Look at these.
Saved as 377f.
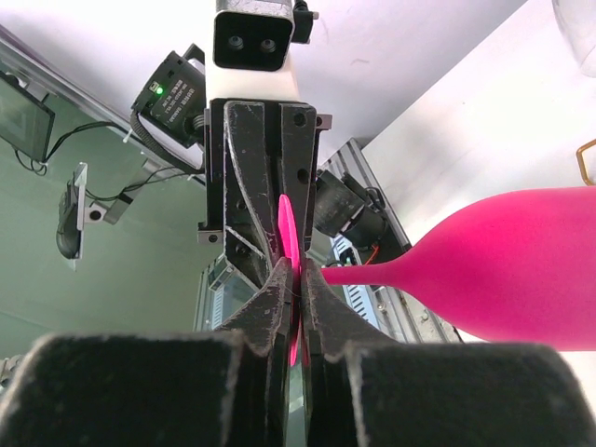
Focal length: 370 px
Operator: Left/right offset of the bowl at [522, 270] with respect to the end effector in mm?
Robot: Right: 92 mm
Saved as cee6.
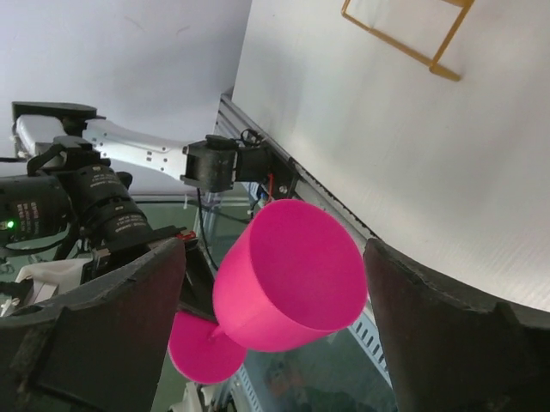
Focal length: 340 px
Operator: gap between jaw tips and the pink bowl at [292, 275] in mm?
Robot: Approximately 50 mm
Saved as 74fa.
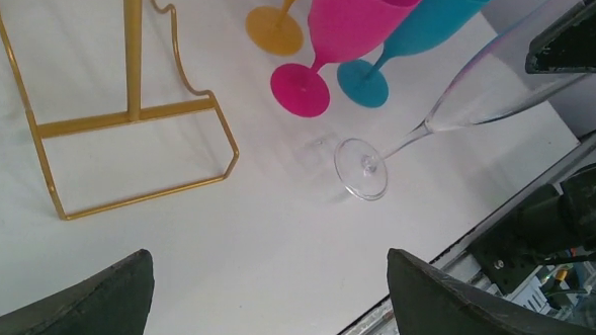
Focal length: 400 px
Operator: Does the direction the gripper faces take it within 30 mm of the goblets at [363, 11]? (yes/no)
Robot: No
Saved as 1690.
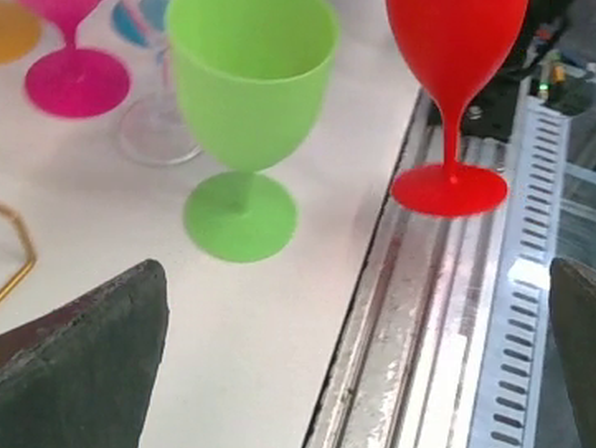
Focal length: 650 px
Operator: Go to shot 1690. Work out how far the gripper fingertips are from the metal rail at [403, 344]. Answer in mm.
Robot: Approximately 269 mm
